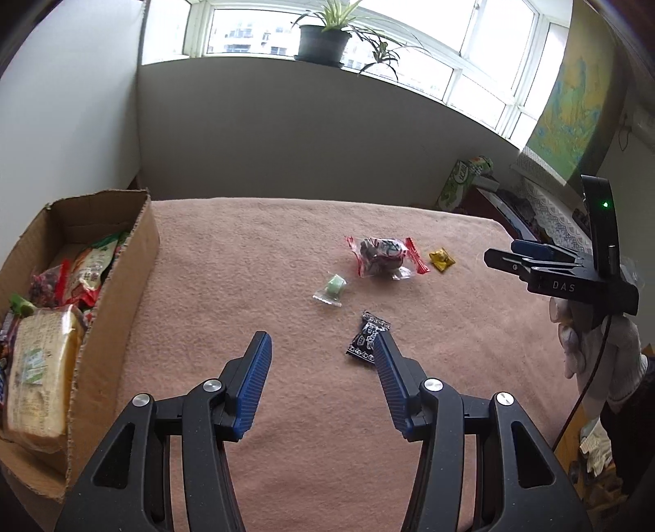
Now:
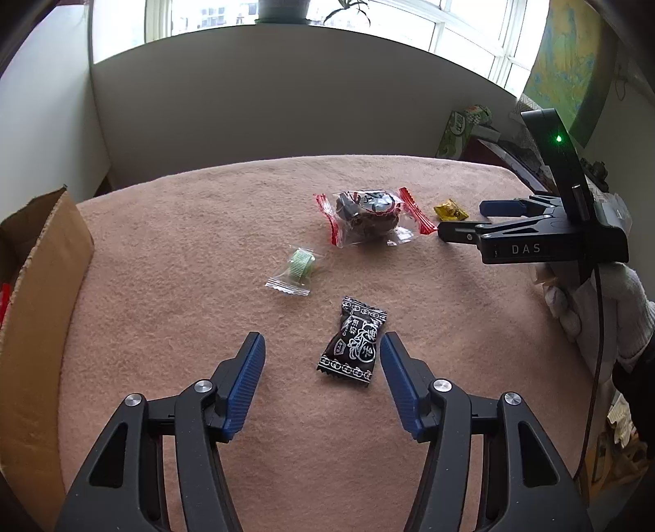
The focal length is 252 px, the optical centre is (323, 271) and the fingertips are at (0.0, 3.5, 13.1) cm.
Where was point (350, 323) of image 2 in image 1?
[368, 327]
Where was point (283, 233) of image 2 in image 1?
[321, 262]
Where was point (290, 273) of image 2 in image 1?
[329, 290]
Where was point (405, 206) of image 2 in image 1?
[409, 252]
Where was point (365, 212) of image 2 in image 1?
[381, 254]
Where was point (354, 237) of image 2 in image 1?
[371, 271]
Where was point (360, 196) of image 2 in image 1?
[378, 242]
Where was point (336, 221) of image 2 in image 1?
[360, 258]
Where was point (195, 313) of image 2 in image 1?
[260, 310]
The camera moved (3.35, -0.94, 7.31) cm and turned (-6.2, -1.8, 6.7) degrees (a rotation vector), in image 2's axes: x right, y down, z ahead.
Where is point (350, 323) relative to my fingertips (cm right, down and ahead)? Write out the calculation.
In image 1: (368, 327)
Lens distortion: small
Without the rotation = (368, 327) rotated by (6.2, 1.8, -6.7) degrees = (380, 293)
Disparity in x = 380 − 350 = 30 px
Pixels from centre = 380 − 323 = 57 px
Depth = (focal length × move right − pixels from centre × move ahead) / disparity = (252 × 3.35 − 57 × 7.31) / 30 = (844.2 − 416.67) / 30 = 427.53 / 30 = 14.3 cm
Right of the camera = (x − centre x) × depth / focal length = (350 − 323) × 14.3 / 252 = 1.5 cm
Down from the camera = (y − centre y) × depth / focal length = (323 − 271) × 14.3 / 252 = 3.0 cm
From the fingertips = (right, down, depth) − fingertips = (1.5, 3.0, 14.3) − (0.0, 3.5, 13.1) = (1.5, -0.5, 1.2) cm
If I closed now, would that point be between the fingertips? maybe
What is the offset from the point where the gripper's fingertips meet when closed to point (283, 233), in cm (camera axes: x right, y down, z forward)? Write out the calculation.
In image 1: (321, 262)
Lens distortion: small
Without the rotation = (321, 262) rotated by (6.2, 1.8, -6.7) degrees = (326, 234)
Disparity in x = 326 − 283 = 43 px
Pixels from centre = 326 − 323 = 3 px
Depth = (focal length × move right − pixels from centre × move ahead) / disparity = (252 × 3.35 − 3 × 7.31) / 43 = (844.2 − 21.93) / 43 = 822.27 / 43 = 19.1 cm
Right of the camera = (x − centre x) × depth / focal length = (283 − 323) × 19.1 / 252 = -3.0 cm
Down from the camera = (y − centre y) × depth / focal length = (233 − 271) × 19.1 / 252 = -2.9 cm
From the fingertips = (right, down, depth) − fingertips = (-3.0, -2.9, 19.1) − (0.0, 3.5, 13.1) = (-3.0, -6.4, 6.0) cm
If I closed now, would that point be between the fingertips? no
